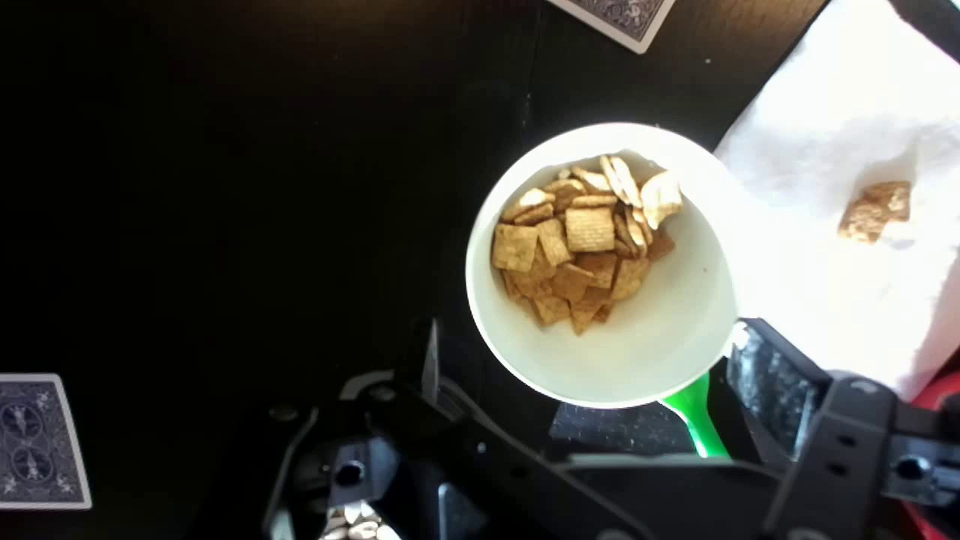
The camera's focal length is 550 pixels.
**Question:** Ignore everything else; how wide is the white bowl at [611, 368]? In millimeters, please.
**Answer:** Around 110 millimeters

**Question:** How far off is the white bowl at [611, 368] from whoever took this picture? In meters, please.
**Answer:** Around 0.245 meters

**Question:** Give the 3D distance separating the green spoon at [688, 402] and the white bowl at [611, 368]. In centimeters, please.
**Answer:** Around 7.0 centimeters

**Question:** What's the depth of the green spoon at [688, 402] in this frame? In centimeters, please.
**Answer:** Around 28.7 centimeters

